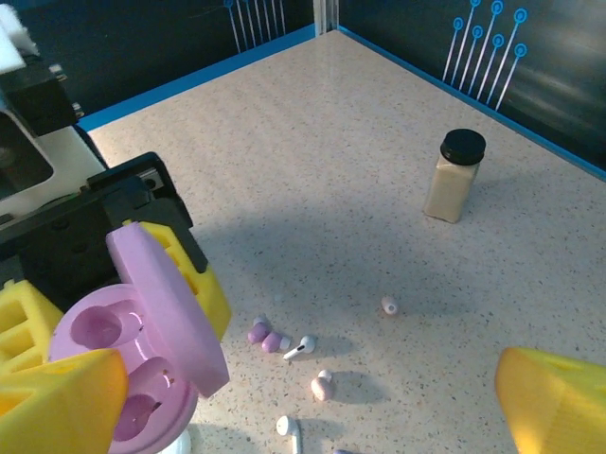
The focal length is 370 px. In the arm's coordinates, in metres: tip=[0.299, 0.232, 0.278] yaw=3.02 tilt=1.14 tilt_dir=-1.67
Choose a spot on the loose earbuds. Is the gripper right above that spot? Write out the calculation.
Loose earbuds: pixel (271, 339)
Spot straight below the gripper: below the image
Error right in the image ≈ -0.050 m
Error up in the image ≈ 0.113 m
Image right, in the arm's axes = (cos(yaw), sin(yaw)) = (cos(3.02), sin(3.02)) = (-0.993, 0.121)
Image up, in the arm's axes = (-sin(yaw), cos(yaw)) = (-0.121, -0.993)
Move = error right × image right + error up × image up = -0.050 × (-0.993, 0.121) + 0.113 × (-0.121, -0.993) = (0.036, -0.118) m
Target = tip + move = (0.299, 0.232) + (0.036, -0.118) = (0.335, 0.114) m
Distance to move = √(0.036² + (-0.118)²) = 0.123 m
Lined up (within 0.02 m)? 0.123 ≥ 0.02, so no
